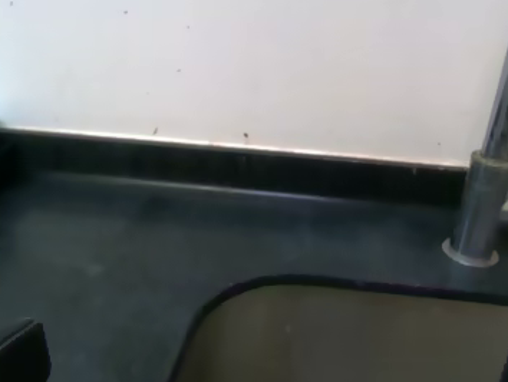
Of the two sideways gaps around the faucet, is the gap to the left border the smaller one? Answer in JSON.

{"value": "no"}

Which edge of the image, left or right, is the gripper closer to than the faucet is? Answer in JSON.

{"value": "left"}

